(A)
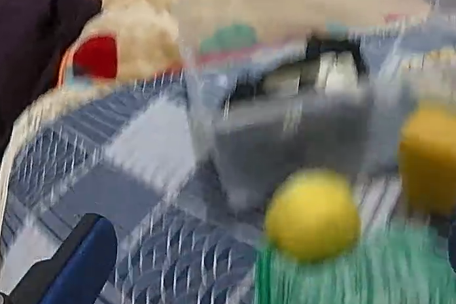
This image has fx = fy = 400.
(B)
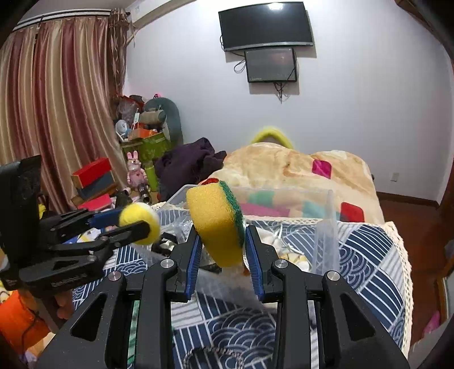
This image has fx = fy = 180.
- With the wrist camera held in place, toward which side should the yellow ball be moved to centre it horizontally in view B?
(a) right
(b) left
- a
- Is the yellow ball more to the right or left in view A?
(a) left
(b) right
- b
